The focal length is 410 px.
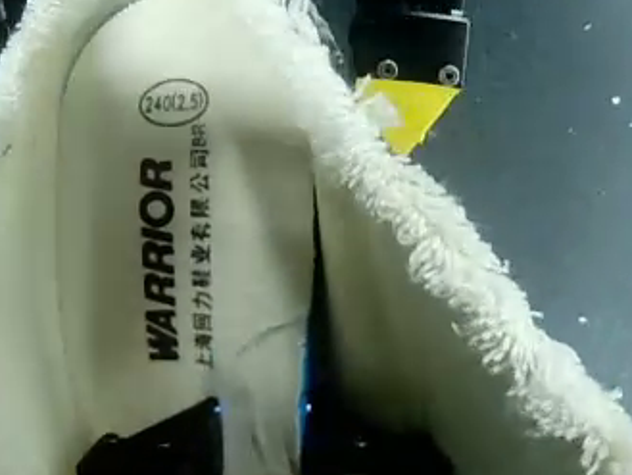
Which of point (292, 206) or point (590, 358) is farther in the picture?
point (590, 358)

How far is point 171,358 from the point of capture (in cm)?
9.1

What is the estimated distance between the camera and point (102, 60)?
8.4cm

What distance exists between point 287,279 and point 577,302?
9.4 cm

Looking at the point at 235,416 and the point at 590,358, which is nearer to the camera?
the point at 235,416

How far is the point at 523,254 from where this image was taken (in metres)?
0.109

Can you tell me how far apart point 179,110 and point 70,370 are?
69 mm

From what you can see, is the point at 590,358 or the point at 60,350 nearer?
the point at 60,350

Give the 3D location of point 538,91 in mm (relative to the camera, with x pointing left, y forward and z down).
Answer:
(-69, 105, -45)

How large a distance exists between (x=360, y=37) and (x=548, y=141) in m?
0.066

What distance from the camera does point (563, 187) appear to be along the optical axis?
10.8 cm

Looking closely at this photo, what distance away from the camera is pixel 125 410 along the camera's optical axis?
0.087 m

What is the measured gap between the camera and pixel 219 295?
0.092 meters

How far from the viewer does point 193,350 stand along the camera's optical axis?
9.1cm

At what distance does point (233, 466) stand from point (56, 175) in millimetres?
85

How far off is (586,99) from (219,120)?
11.3cm

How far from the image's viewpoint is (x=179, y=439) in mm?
78

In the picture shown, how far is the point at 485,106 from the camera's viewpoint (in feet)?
0.348

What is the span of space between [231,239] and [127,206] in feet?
0.086

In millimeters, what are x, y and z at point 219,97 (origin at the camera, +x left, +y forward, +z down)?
(21, 88, -33)

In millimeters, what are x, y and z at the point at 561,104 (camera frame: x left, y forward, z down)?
(-78, 106, -42)
